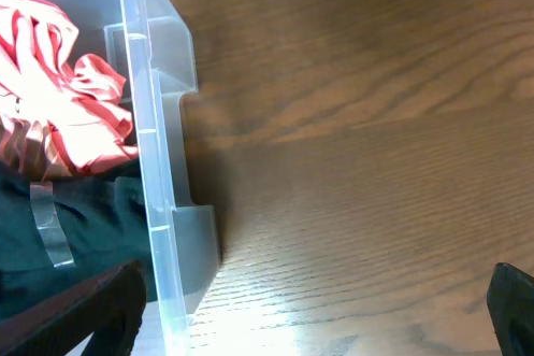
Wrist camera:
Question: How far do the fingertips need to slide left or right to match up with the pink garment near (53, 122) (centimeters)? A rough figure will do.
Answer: 20 cm to the left

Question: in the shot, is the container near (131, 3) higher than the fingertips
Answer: yes

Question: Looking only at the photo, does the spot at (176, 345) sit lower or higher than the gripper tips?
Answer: lower

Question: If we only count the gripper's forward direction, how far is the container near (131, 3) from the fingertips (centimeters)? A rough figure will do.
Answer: about 13 cm

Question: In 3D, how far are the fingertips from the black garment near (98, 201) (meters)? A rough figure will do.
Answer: about 0.20 m

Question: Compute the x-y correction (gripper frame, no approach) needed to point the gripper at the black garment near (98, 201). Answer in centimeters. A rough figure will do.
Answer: 15 cm to the left, 5 cm down

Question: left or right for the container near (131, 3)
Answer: left

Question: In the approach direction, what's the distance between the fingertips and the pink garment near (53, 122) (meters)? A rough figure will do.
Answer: about 0.17 m

